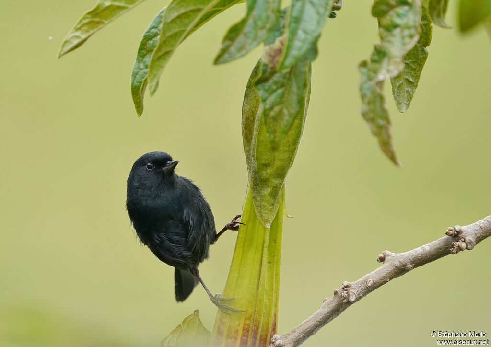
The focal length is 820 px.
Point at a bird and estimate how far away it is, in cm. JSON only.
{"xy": [173, 221], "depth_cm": 47.7}
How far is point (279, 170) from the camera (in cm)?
31.5
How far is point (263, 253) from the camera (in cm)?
33.0
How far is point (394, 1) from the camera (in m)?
0.276
